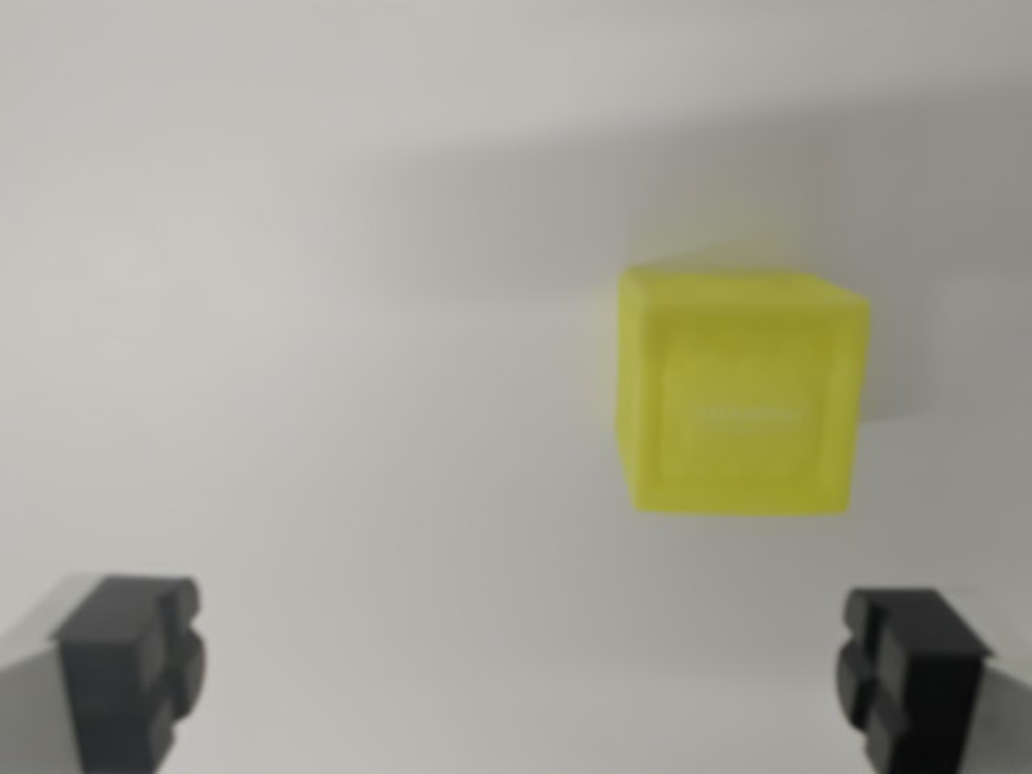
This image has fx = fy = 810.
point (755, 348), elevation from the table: 5.3 cm
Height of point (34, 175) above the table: 0.0 cm
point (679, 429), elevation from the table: 5.3 cm
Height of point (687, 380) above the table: 5.3 cm
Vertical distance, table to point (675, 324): 5.3 cm
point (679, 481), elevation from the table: 5.3 cm
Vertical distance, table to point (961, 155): 0.0 cm
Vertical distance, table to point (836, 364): 5.5 cm
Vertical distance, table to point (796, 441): 5.4 cm
